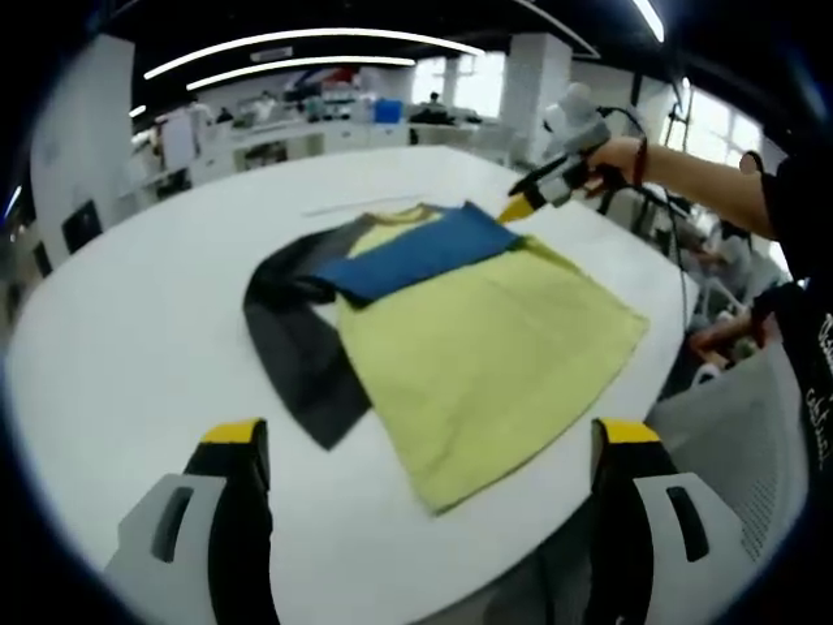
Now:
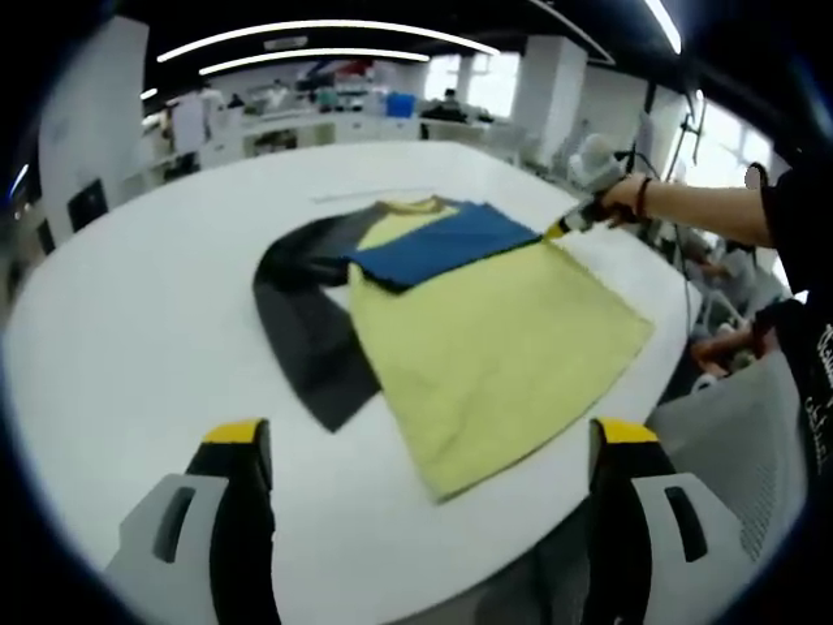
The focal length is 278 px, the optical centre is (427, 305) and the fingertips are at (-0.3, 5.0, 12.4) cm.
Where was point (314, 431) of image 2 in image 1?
[309, 449]
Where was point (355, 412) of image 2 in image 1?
[349, 429]
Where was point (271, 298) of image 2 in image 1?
[262, 319]
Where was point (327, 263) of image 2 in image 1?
[313, 280]
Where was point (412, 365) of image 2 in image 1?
[402, 377]
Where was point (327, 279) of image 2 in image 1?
[314, 295]
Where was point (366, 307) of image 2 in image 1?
[353, 322]
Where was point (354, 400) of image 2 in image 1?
[347, 417]
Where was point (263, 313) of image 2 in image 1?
[254, 333]
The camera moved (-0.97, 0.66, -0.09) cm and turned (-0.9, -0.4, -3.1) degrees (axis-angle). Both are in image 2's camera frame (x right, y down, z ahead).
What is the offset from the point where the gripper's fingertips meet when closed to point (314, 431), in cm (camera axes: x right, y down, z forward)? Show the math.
Same point in image 1: (309, 449)
Lens distortion: too large to triangulate
Depth ≈ 17.4 cm
Right of the camera ≈ -8.2 cm
Down from the camera ≈ 9.2 cm
Offset = (right, down, depth) − fingertips = (-8.2, 9.2, 17.4) − (-0.3, 5.0, 12.4) = (-7.9, 4.2, 5.0) cm
Between the fingers? no
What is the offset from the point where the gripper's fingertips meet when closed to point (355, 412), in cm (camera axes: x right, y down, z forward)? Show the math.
Same point in image 1: (349, 429)
Lens distortion: too large to triangulate
Depth ≈ 19.2 cm
Right of the camera ≈ -5.3 cm
Down from the camera ≈ 8.0 cm
Offset = (right, down, depth) − fingertips = (-5.3, 8.0, 19.2) − (-0.3, 5.0, 12.4) = (-5.0, 3.0, 6.8) cm
Between the fingers? no
